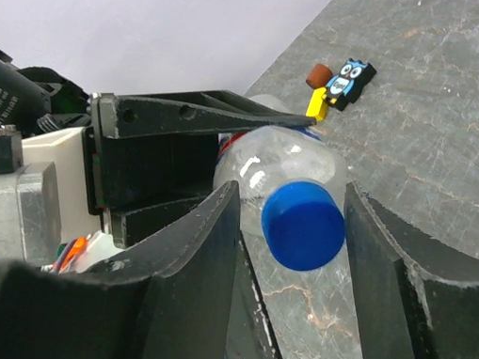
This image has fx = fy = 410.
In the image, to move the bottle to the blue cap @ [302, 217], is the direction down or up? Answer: down
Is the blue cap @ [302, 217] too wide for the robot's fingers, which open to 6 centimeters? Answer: no
